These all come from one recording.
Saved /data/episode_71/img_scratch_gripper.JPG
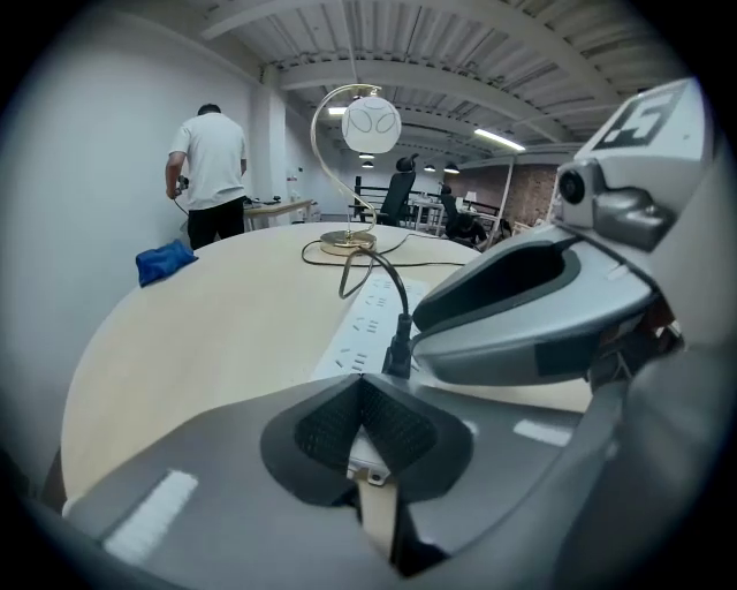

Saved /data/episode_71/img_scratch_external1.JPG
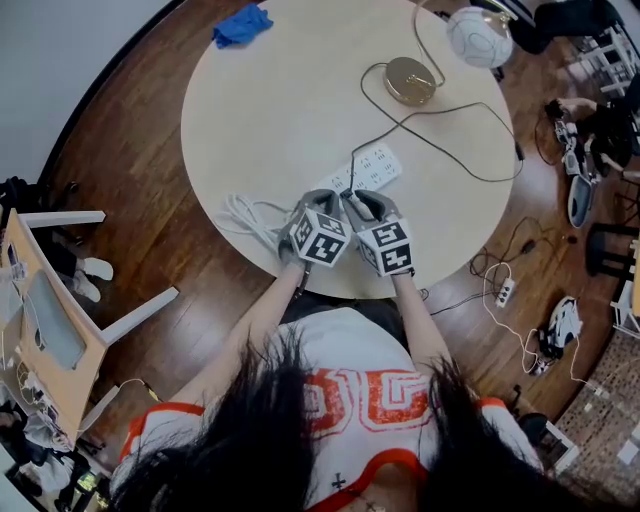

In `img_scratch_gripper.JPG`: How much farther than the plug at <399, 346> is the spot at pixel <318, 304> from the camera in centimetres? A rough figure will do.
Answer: Approximately 11 centimetres.
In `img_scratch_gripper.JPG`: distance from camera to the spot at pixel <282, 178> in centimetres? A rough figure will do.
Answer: Approximately 214 centimetres.
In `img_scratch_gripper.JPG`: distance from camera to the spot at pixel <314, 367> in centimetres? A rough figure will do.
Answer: Approximately 15 centimetres.
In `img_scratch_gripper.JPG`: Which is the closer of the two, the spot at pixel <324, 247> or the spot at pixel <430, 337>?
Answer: The spot at pixel <430, 337>.
